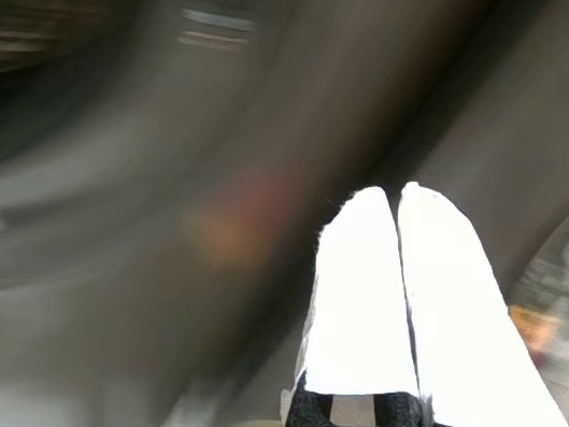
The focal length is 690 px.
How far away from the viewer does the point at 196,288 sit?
47.4 cm

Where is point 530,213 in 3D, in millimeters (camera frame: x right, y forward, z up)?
(128, 355, 0)

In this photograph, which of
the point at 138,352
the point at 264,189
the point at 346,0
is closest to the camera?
the point at 346,0

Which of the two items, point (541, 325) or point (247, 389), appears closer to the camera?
point (541, 325)

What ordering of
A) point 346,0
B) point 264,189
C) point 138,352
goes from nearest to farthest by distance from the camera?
point 346,0, point 264,189, point 138,352

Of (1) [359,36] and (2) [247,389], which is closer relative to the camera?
(1) [359,36]

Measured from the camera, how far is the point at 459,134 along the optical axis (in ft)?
1.124

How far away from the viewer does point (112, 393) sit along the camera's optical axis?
585 mm

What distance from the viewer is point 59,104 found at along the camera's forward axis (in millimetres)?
380

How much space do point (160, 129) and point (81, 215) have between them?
84mm

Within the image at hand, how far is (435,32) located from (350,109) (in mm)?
58

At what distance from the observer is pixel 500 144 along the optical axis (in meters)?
0.335

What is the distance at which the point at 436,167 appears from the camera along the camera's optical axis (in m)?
0.360

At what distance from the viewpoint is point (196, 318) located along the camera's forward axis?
50.7cm

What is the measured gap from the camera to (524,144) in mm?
330

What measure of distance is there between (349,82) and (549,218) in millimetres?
126

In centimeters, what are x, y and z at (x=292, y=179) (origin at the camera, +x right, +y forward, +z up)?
(0.5, 39.5, 1.9)

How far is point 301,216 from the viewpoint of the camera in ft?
1.424

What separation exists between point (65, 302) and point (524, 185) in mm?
308

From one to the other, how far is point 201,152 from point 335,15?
11.9 cm

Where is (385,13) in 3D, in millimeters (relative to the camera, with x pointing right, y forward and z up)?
(45, 306, 88)

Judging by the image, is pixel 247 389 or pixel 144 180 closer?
pixel 144 180

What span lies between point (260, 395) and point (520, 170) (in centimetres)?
31.4
